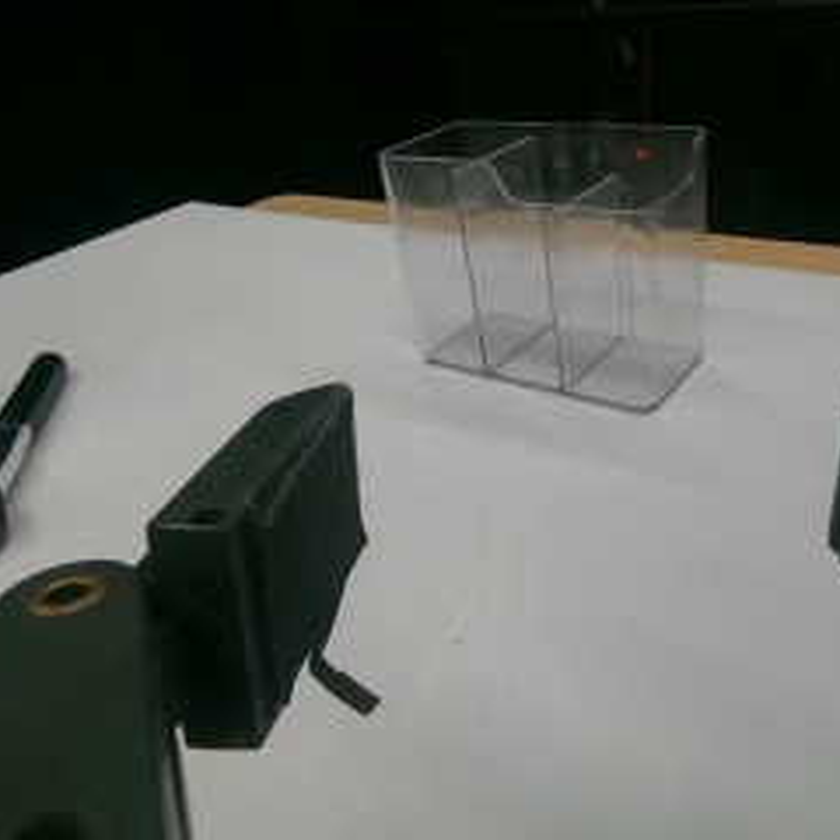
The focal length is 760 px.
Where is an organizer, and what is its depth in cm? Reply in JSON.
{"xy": [547, 211], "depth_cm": 28.8}
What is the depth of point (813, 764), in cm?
18.2
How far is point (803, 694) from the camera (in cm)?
19.8
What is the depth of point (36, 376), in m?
0.378
